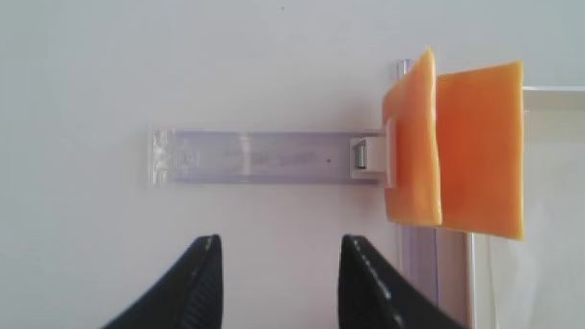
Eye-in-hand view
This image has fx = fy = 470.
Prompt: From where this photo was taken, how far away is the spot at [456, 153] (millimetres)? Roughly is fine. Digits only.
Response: 263

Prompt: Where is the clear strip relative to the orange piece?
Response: The clear strip is to the left of the orange piece, with a small pale block between them.

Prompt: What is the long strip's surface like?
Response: Clear, smooth and shiny

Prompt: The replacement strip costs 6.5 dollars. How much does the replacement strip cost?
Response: 6.5 dollars

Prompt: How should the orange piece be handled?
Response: Grip it gently by its sides, so it isn't bent or torn from what it may be attached to.

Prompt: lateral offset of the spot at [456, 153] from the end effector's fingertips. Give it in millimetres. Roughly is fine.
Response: right 100

